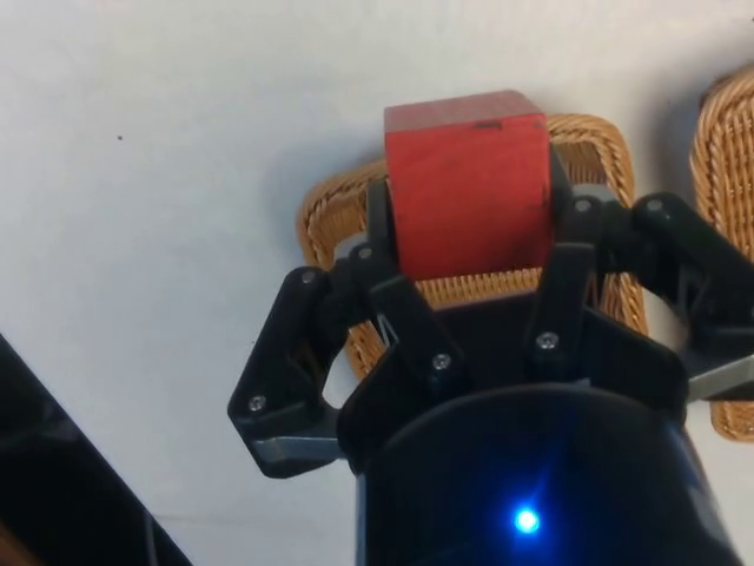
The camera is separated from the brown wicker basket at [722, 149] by 39.5 cm.
